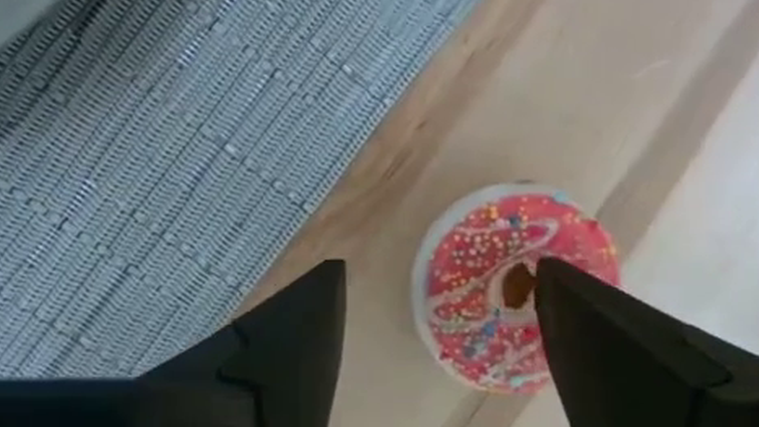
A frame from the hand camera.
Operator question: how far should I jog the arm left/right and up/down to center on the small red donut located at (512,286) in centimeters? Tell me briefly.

1.5 centimetres right and 0.2 centimetres down should do it.

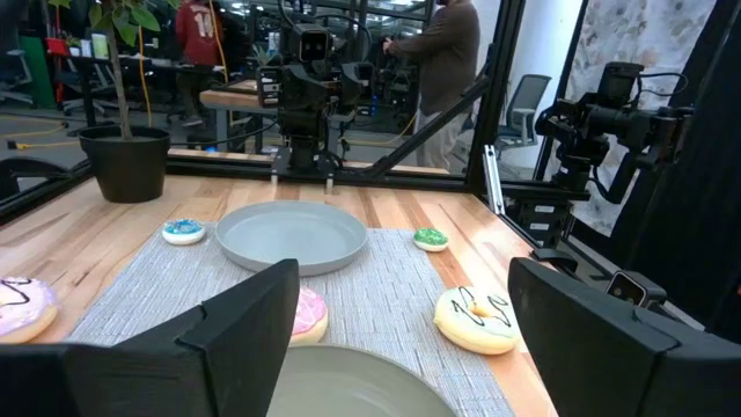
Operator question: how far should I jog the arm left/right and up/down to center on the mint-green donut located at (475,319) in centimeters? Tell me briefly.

8.3 centimetres right and 15.5 centimetres down should do it.

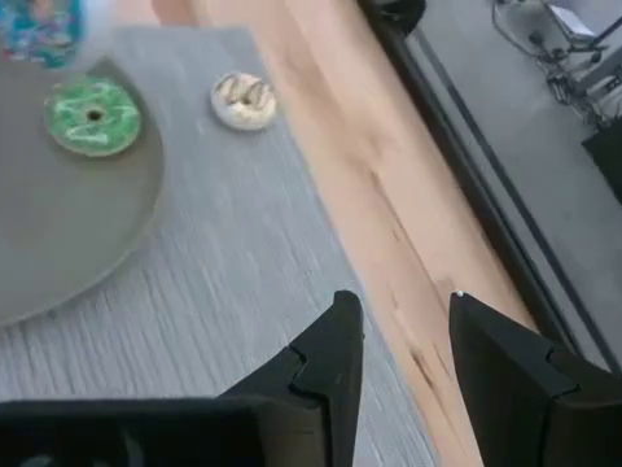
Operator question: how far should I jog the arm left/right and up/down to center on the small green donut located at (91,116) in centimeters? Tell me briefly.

17.6 centimetres left and 3.5 centimetres up should do it.

